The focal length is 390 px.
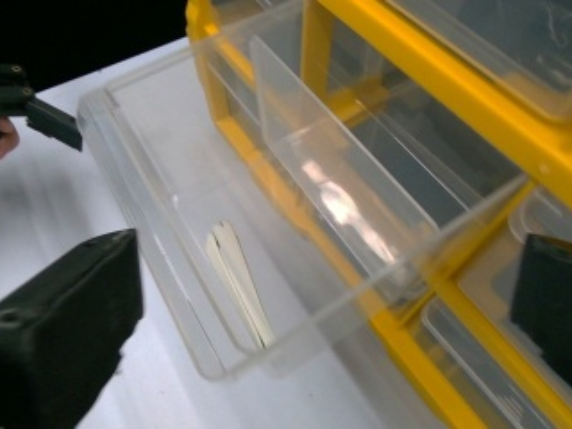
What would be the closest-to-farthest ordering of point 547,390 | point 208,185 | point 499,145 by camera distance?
point 499,145
point 547,390
point 208,185

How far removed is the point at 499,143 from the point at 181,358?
25.5cm

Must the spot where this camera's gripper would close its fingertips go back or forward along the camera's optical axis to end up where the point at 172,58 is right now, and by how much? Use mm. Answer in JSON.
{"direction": "forward", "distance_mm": 43}

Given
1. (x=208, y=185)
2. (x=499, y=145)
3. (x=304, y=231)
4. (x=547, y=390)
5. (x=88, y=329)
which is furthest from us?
(x=208, y=185)

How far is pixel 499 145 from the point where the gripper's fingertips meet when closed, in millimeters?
64

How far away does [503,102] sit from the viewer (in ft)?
0.376

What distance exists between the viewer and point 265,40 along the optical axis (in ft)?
0.579

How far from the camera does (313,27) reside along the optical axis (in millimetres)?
186

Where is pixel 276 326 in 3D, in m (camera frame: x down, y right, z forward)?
(0.085, -0.007, 0.297)

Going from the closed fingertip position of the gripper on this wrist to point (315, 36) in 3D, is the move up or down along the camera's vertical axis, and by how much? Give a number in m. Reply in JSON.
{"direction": "up", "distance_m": 0.094}

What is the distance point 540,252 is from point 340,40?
0.532 ft

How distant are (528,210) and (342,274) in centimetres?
19.2

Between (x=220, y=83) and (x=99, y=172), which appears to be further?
(x=99, y=172)

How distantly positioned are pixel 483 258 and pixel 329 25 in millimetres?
130

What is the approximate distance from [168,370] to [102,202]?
16.6 cm

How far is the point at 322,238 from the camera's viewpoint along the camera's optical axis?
31.6 cm

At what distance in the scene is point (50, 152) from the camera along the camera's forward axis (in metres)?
0.384

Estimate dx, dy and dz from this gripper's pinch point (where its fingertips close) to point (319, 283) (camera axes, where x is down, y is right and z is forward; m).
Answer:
(0.049, 0.018, 0.201)

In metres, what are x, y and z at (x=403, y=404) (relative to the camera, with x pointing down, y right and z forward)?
(0.132, 0.081, 0.268)

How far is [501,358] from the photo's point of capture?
0.577ft

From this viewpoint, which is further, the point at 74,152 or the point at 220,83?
the point at 74,152

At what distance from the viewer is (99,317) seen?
0.070m

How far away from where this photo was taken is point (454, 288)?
7.34 inches

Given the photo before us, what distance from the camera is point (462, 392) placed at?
246 millimetres

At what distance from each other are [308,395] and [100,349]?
23.1 cm

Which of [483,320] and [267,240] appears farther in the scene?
[267,240]

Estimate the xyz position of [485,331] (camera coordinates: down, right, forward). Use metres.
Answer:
(0.054, 0.092, 0.179)
